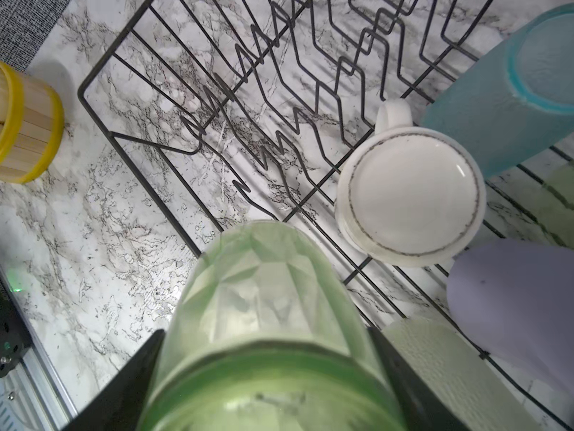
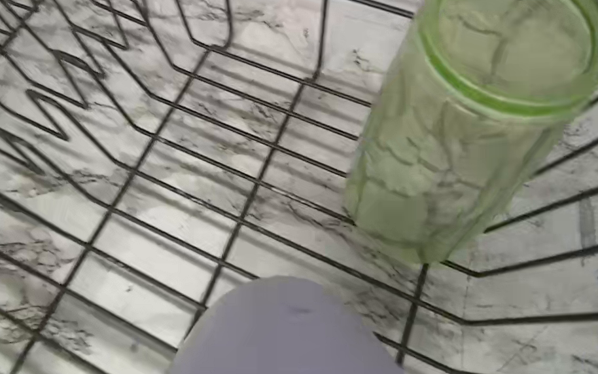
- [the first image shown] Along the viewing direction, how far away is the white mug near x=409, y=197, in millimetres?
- 153mm, roughly.
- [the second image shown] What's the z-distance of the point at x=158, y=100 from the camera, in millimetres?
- I'd say 294mm.
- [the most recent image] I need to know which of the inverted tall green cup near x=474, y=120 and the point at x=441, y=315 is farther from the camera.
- It's the point at x=441, y=315.
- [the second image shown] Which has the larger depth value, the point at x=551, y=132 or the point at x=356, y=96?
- Looks like the point at x=356, y=96.
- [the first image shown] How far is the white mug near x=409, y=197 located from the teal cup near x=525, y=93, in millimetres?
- That's roughly 72mm.
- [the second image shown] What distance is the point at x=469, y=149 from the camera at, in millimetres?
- The camera is 148mm from the point at x=469, y=149.
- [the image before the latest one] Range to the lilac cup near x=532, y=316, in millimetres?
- That's 149mm.
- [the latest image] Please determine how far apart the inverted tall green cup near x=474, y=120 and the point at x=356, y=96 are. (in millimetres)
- Just about 192mm.
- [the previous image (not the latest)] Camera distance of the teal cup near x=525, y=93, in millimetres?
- It's 137mm away.
